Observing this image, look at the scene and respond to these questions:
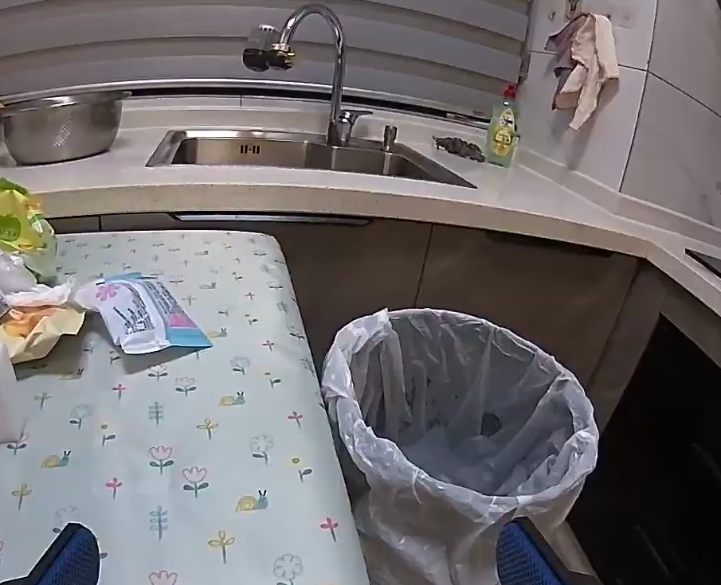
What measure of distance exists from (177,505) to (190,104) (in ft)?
3.611

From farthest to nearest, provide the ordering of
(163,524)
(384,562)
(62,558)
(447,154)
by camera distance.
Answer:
1. (447,154)
2. (384,562)
3. (163,524)
4. (62,558)

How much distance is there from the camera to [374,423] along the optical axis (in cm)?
56.3

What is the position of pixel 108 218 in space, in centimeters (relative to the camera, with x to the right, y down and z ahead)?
(-35.3, -12.0, 64.0)

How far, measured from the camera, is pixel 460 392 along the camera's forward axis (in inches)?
21.83

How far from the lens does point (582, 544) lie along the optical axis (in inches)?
40.75

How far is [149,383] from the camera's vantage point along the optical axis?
351 mm

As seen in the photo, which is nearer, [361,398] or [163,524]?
[163,524]

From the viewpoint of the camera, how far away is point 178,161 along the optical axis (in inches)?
37.71

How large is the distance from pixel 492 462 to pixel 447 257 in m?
0.373

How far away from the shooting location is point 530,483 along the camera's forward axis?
1.493ft

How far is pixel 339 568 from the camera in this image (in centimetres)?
23.6

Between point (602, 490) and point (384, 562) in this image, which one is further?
point (602, 490)

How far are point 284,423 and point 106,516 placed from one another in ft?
0.462

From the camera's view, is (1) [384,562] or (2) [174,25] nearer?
(1) [384,562]

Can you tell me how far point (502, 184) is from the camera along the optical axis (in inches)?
38.98

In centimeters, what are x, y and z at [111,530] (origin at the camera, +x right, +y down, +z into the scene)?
(-14.0, 13.0, 22.8)

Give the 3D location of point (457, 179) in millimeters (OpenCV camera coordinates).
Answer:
(189, -223, 935)

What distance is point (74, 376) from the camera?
0.344 m

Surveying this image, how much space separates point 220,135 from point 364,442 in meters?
0.950

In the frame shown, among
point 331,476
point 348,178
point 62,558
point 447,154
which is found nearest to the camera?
point 62,558

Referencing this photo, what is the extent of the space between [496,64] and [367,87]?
0.394m

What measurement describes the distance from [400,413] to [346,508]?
29.6 centimetres
